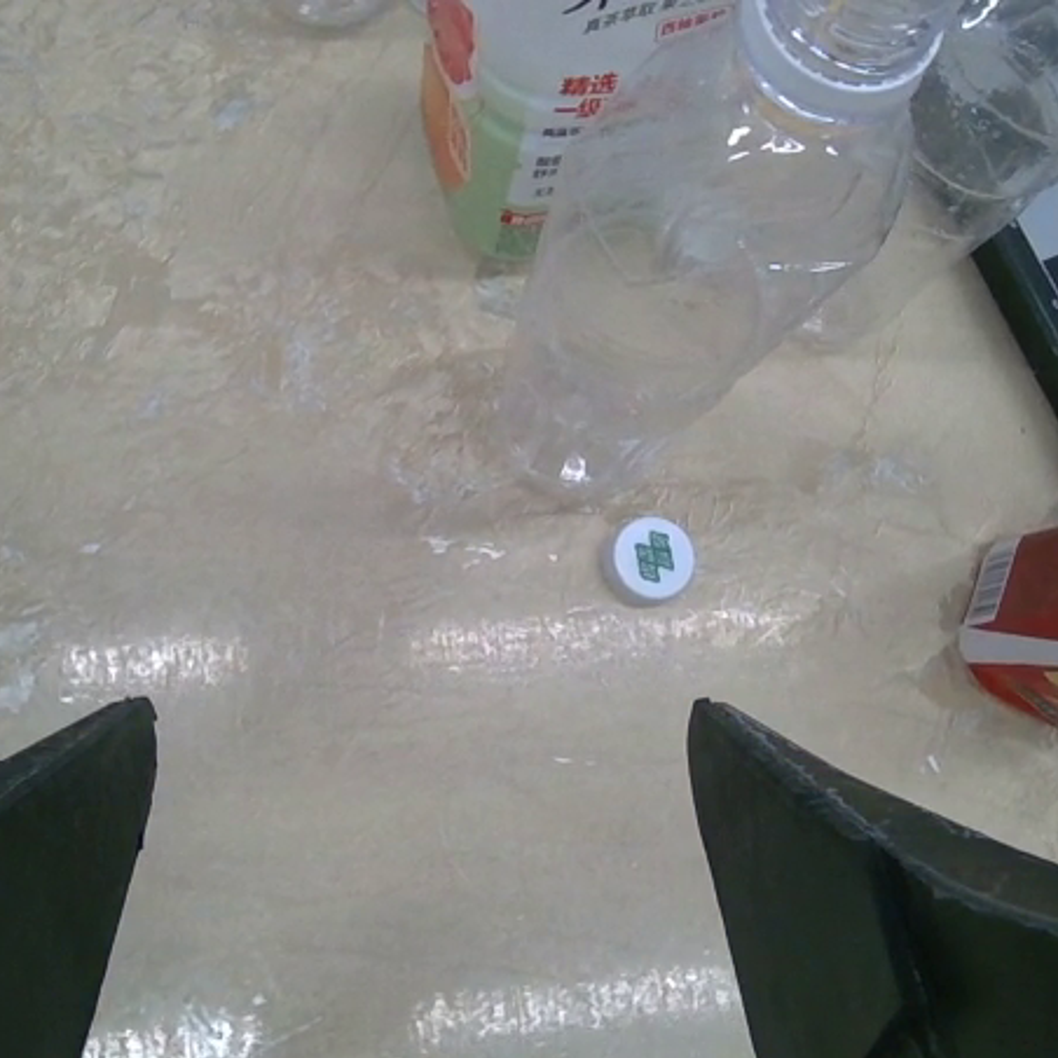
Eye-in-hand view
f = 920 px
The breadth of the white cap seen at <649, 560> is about 1.2 inches.
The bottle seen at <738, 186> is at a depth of 6.3 inches.
